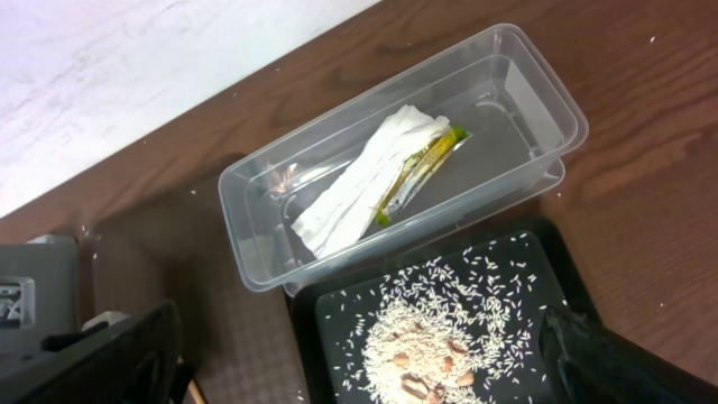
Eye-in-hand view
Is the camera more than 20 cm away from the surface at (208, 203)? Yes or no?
yes
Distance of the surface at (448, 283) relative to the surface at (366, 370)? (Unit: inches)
4.9 in
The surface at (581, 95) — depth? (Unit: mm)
383 mm
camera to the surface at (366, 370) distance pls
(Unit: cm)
37.5 cm
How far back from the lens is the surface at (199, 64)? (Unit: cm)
48.1 cm
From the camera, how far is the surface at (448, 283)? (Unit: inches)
14.7 in
